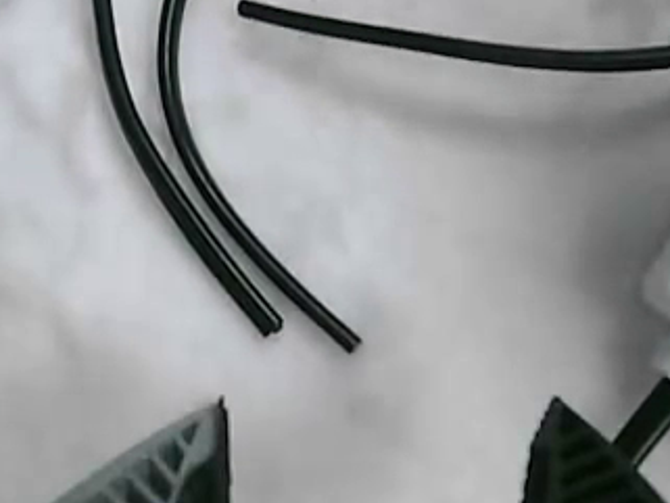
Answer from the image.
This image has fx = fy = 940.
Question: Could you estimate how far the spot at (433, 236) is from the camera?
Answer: around 160 millimetres

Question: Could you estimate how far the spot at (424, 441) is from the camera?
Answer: around 157 millimetres

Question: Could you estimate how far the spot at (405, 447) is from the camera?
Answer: around 157 millimetres

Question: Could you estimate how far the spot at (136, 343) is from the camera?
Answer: around 168 millimetres

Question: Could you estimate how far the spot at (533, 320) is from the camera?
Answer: around 155 millimetres

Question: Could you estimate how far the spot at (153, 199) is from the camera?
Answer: around 170 millimetres

